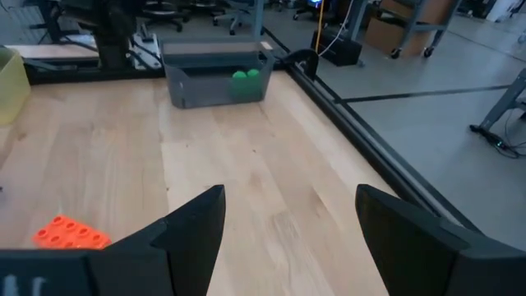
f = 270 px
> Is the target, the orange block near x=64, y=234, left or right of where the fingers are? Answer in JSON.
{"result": "left"}
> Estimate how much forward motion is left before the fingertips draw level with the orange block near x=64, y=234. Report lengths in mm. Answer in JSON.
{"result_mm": 110}
